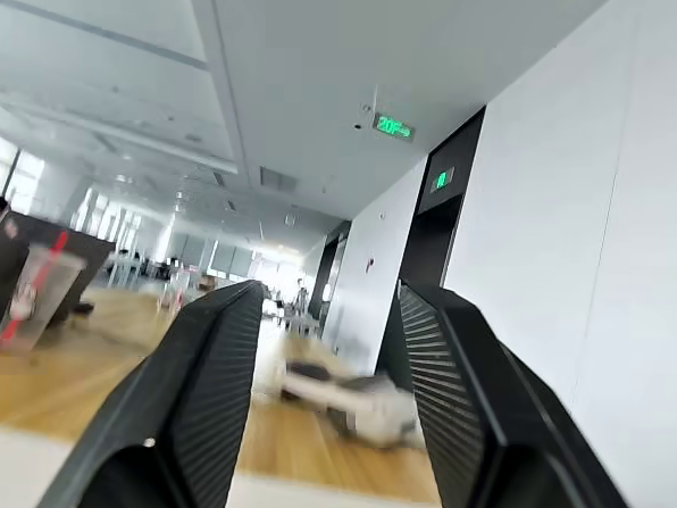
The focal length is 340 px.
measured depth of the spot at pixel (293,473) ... 0.413 m
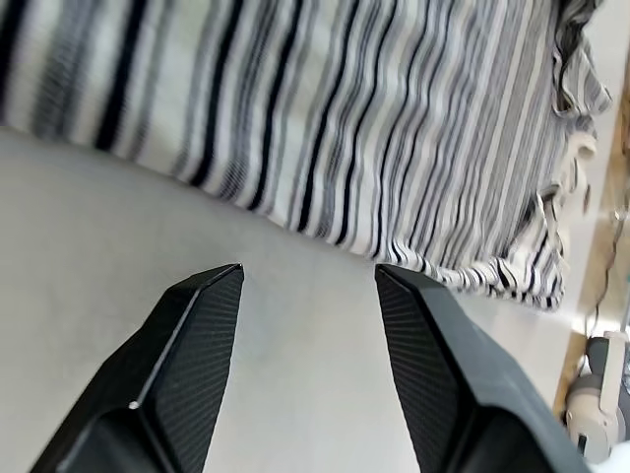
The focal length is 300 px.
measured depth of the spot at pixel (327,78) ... 0.102 m
